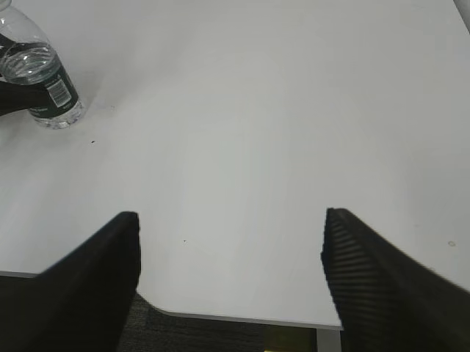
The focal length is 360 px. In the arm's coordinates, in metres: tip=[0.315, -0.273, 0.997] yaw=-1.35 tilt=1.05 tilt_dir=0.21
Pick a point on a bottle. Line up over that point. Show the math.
Bottle: pixel (40, 81)
Where the gripper would land: (227, 351)
Error right in the image ≈ -0.202 m
Error up in the image ≈ 0.259 m
Image right, in the arm's axes = (cos(yaw), sin(yaw)) = (cos(-1.35), sin(-1.35)) = (0.219, -0.976)
Image up, in the arm's axes = (-sin(yaw), cos(yaw)) = (0.976, 0.219)
Move = error right × image right + error up × image up = -0.202 × (0.219, -0.976) + 0.259 × (0.976, 0.219) = (0.209, 0.254) m
Target = tip + move = (0.315, -0.273) + (0.209, 0.254) = (0.524, -0.019) m
Distance to move = √(0.209² + 0.254²) = 0.329 m
Lined up to begin with (within 0.02 m)? 0.329 ≥ 0.02, so no
